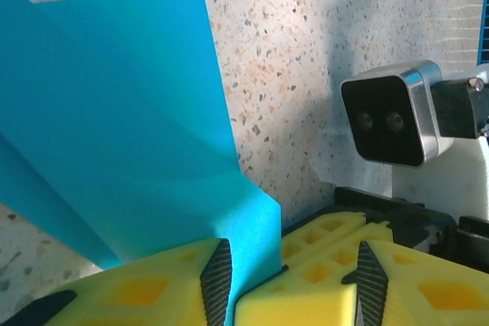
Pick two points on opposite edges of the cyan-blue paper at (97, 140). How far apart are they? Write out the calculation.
Real size ≈ 6.4 cm
Edges: (7, 140), (232, 140)
Apparent size = 232 − 7 = 225 px
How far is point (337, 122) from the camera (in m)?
0.189
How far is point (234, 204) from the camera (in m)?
0.109
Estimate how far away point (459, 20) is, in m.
0.398
